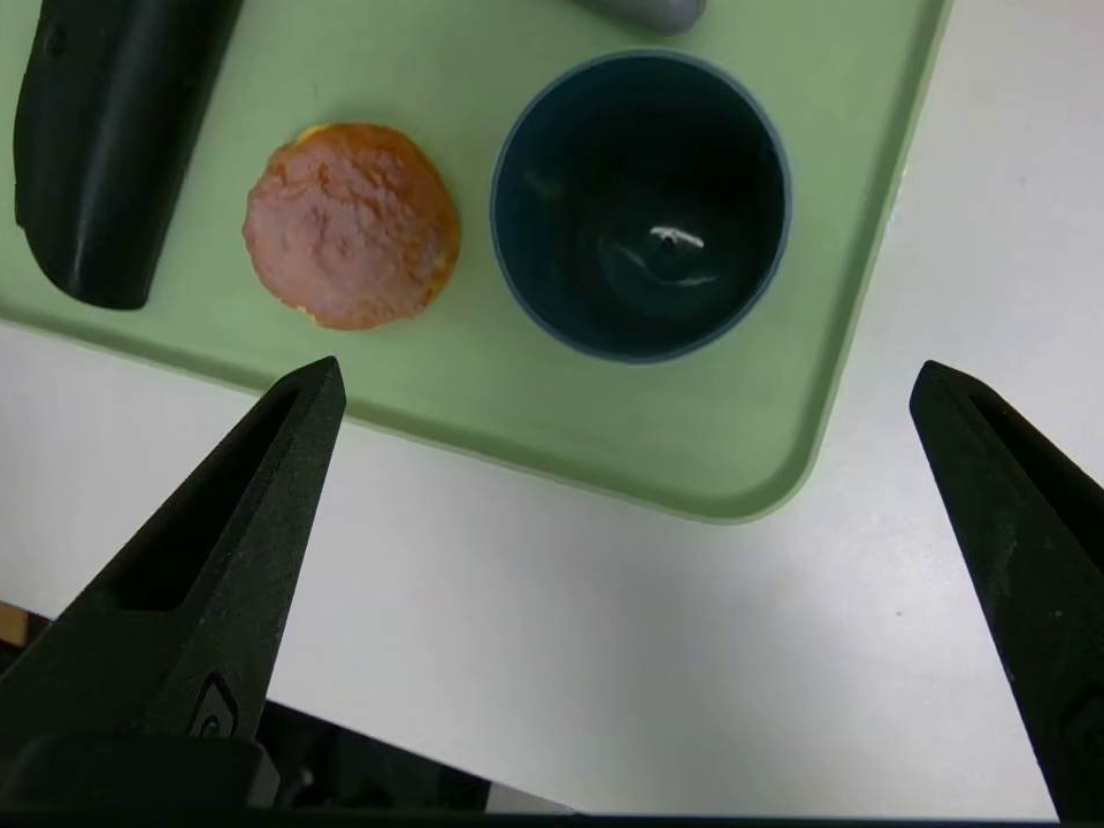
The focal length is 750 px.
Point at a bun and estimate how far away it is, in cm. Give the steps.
Position in the image: (350, 224)
Opposite edges: (248, 253), (452, 197)
Size in pixels = sqrt((452 - 248)^2 + (253 - 197)^2) = 212 px
Physical size: about 7.3 cm
Depth = focal length * physical size / size in pixels = 750 * 7.3 / 212 = 25.8 cm
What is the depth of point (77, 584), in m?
0.358
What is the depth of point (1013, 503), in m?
0.090
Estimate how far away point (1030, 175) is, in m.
0.246
